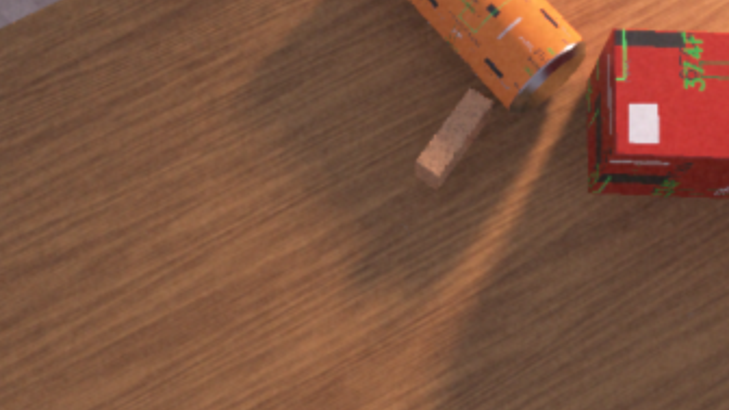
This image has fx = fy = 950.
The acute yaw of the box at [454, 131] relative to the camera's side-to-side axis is 54°.
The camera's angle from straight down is 15°.
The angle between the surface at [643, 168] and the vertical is 0°.
